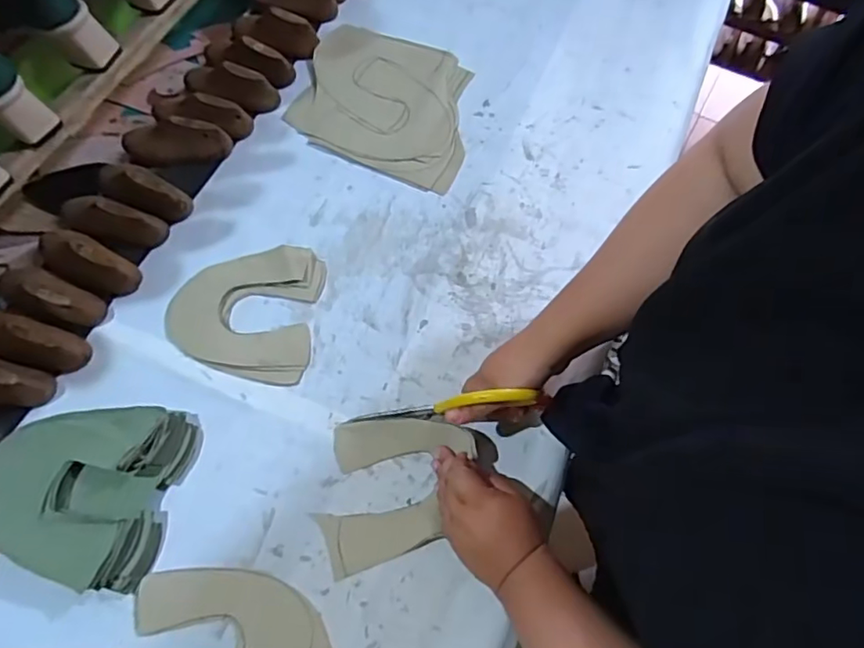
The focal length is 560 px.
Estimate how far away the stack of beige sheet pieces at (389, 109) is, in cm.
79.1
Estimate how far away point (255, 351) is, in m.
0.665
